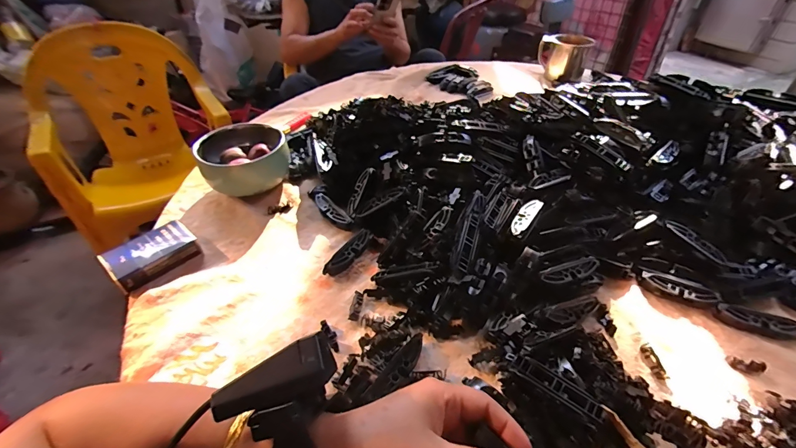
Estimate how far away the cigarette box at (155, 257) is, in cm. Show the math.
Endpoints: (110, 277), (191, 231)
Real size ≈ 10.8 cm
Size in the image = √((191 − 110)² + (277 − 231)²) = 93 px
Focal length ≈ 370 px
Distance = focal length × real size / size in the image = 370 × 10.8 / 93 = 43.0 cm
